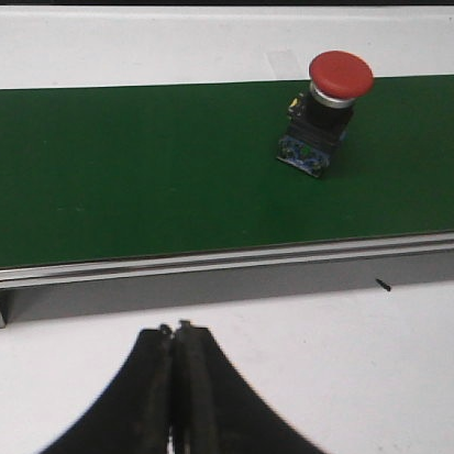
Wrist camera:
the red button - width:
3.6 centimeters
depth to the red button:
31.3 centimeters
